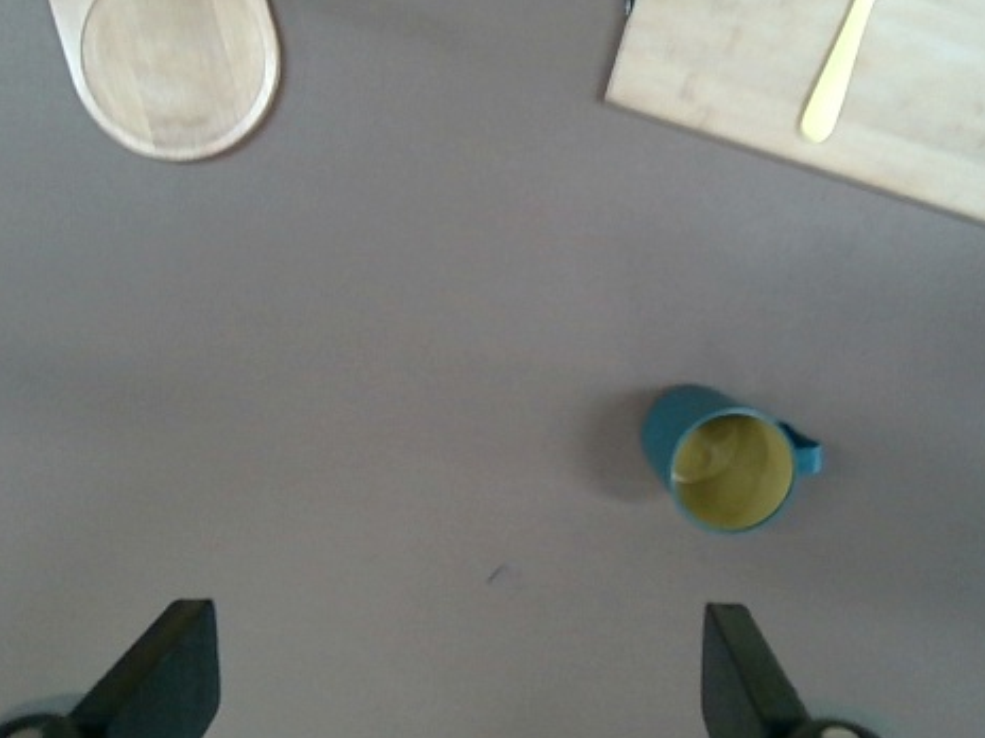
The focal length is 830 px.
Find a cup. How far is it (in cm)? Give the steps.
Pixel: (729, 463)
Endpoints: (644, 425), (788, 497)
Size in pixels = √((788 − 644)² + (497 − 425)²) = 161 px
Physical size ≈ 10.9 cm
Depth = focal length × physical size ÷ size in pixels = 830 × 10.9 ÷ 161 = 56.2 cm
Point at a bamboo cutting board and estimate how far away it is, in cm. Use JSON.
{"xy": [983, 49], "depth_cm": 56.9}
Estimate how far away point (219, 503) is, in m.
0.599
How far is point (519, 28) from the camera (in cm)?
56.4
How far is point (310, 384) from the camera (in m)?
0.591
